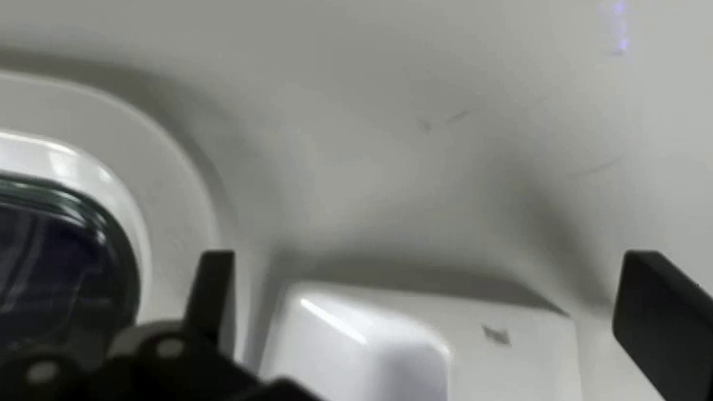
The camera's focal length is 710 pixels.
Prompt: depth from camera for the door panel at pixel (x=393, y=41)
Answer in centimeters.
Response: 27.6 centimeters.

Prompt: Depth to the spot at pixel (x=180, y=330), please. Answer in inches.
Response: 4.7 inches.

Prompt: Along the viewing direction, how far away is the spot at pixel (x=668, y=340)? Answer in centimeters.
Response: 14.4 centimeters.

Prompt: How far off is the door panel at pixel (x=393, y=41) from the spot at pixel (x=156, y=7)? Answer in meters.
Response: 0.092 meters.

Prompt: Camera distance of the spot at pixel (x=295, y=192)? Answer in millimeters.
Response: 249 millimeters.

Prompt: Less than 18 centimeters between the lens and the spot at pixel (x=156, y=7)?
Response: Nope.

